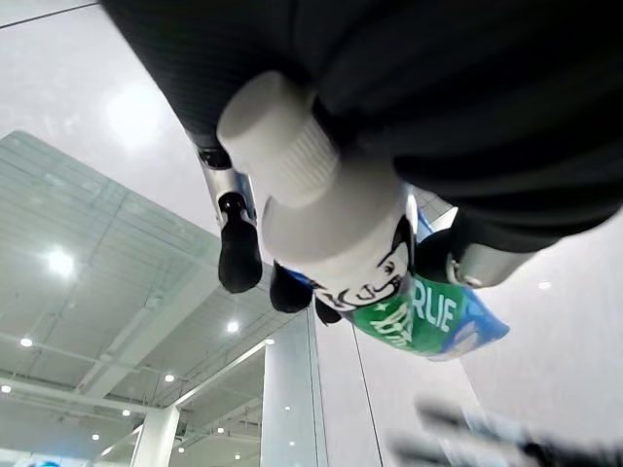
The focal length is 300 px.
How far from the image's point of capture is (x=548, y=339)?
79.4 cm

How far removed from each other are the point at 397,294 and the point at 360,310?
0.052 feet

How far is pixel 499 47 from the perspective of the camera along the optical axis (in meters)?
0.04

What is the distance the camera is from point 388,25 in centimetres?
4.7

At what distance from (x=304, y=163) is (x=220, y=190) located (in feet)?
0.27

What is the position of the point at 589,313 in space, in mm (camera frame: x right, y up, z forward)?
(659, -151, 742)

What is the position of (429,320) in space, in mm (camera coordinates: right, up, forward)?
(54, -34, 149)

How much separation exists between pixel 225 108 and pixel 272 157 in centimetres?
1.6

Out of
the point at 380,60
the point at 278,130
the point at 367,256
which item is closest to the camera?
the point at 380,60

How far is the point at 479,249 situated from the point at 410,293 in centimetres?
3.2

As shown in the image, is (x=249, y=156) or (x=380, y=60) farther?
(x=249, y=156)

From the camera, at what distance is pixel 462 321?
16.6 cm

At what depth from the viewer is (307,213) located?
3.43 inches

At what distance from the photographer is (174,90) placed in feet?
0.25

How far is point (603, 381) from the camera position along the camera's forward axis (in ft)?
2.23

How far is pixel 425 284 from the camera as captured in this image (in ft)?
0.48

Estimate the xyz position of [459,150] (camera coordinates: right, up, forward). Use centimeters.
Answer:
(2.8, 2.0, 6.1)

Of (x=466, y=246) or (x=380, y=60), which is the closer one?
(x=380, y=60)

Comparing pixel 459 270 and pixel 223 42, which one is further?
pixel 459 270

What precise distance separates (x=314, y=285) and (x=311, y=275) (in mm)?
11

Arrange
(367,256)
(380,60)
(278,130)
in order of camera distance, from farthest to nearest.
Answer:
(367,256) > (278,130) > (380,60)

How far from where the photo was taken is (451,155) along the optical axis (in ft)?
0.21
